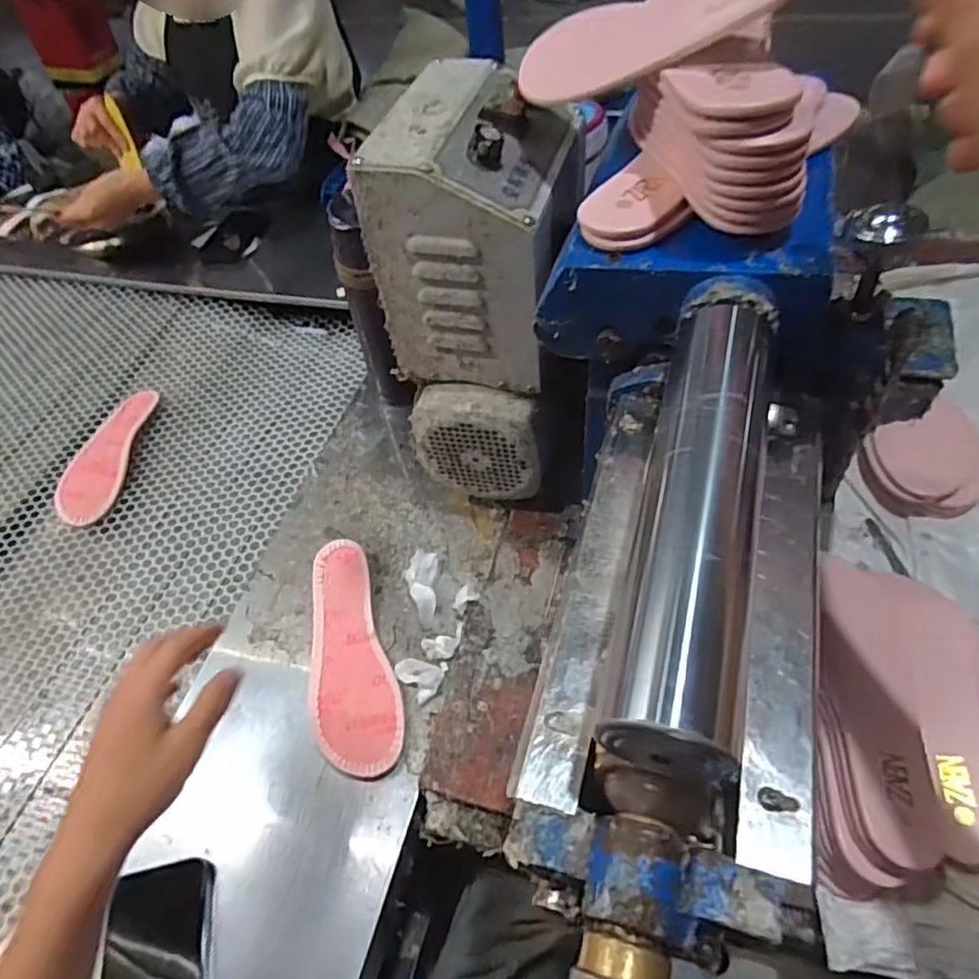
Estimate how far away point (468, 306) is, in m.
0.53
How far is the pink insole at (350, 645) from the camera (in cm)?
61.5
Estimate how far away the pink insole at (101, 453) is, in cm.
87.0
